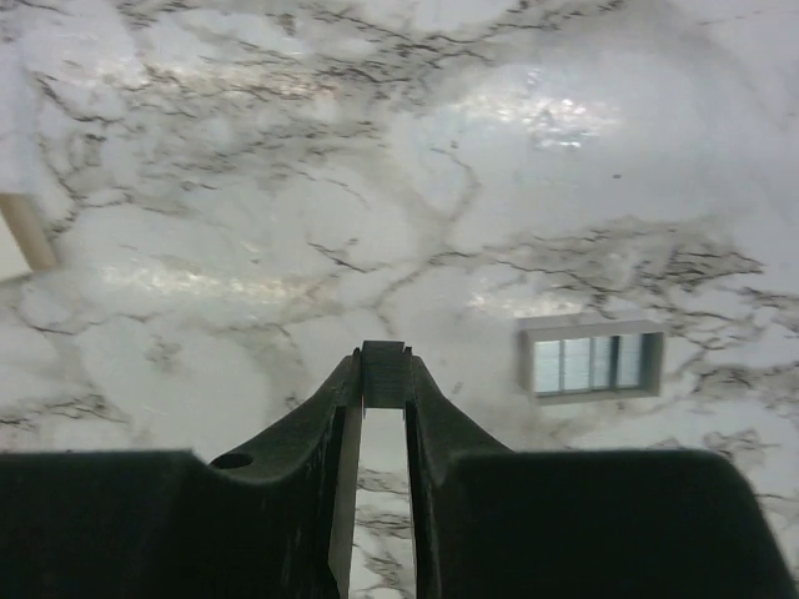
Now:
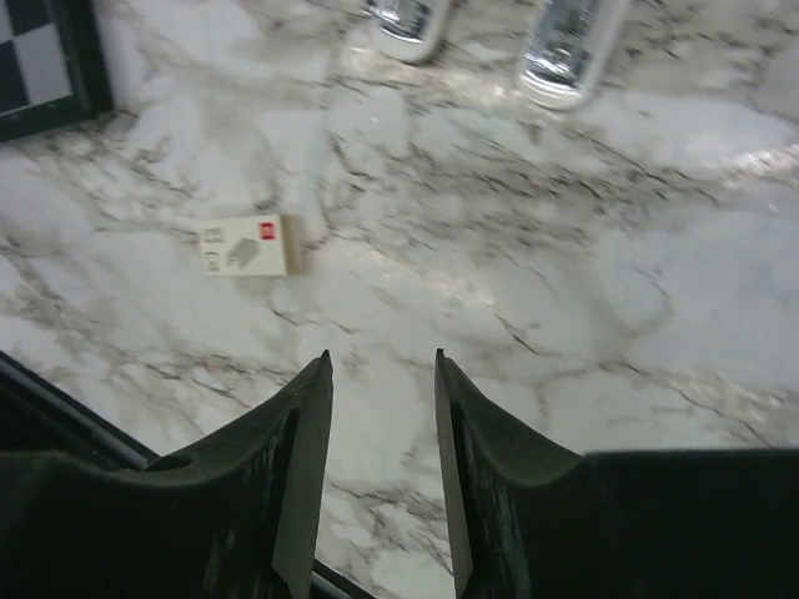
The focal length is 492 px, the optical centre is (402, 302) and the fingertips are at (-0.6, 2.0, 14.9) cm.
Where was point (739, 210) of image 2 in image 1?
[509, 63]
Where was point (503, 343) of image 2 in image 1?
[327, 272]
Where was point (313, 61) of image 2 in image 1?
out of view
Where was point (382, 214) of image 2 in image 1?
[138, 162]
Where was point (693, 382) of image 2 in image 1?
[517, 249]
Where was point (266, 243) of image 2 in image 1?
out of view
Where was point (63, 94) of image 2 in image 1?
out of view
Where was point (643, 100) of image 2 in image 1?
out of view
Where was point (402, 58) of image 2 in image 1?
out of view
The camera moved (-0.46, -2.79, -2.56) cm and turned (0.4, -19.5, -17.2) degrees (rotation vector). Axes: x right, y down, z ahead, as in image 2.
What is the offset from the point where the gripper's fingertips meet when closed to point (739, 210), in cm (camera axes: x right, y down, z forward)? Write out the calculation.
Match in image 1: (509, 63)
Lens distortion: small
Corrected for the turn = (509, 63) rotated by (-0.4, 19.5, 17.2) degrees = (787, 103)
Disparity in y = 103 - 210 = -107 px
Pixels from centre = 103 - 302 = -199 px
Depth = (focal length * move down - pixels from centre * move ahead) / disparity = (492 * (-2.79) - (-199) * (-2.56)) / (-107) = (-1372.68 - 509.44) / (-107) = -1882.12 / (-107) = 17.6 cm
Right of the camera = (x - centre x) * depth / focal length = (739 - 402) * 17.6 / 492 = 12.1 cm
Down from the camera = (y - centre y) * depth / focal length = (210 - 302) * 17.6 / 492 = -3.3 cm
Offset = (right, down, depth) - fingertips = (12.1, -3.3, 17.6) - (-0.6, 2.0, 14.9) = (12.7, -5.3, 2.7) cm
Would the fingertips close on that exact spot? no
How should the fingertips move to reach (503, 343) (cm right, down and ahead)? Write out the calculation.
Match in image 1: (327, 272)
Lens distortion: small
Corrected for the turn = (327, 272) rotated by (-0.4, 19.5, 17.2) degrees = (506, 279)
Disparity in y = 279 - 343 = -64 px
Pixels from centre = 279 - 302 = -23 px
Depth = (focal length * move down - pixels from centre * move ahead) / disparity = (492 * (-2.79) - (-23) * (-2.56)) / (-64) = (-1372.68 - 58.88) / (-64) = -1431.56 / (-64) = 22.4 cm
Right of the camera = (x - centre x) * depth / focal length = (503 - 402) * 22.4 / 492 = 4.6 cm
Down from the camera = (y - centre y) * depth / focal length = (343 - 302) * 22.4 / 492 = 1.9 cm
Offset = (right, down, depth) - fingertips = (4.6, 1.9, 22.4) - (-0.6, 2.0, 14.9) = (5.2, -0.1, 7.5) cm
Would the fingertips close on that exact spot? no
